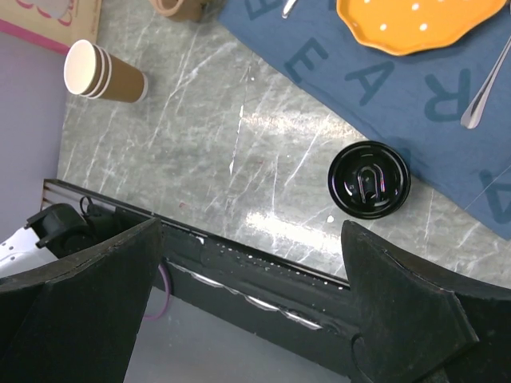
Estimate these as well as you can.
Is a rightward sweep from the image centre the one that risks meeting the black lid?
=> yes
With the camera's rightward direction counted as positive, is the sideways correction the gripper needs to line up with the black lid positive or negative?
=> positive
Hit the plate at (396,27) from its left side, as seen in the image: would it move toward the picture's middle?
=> no
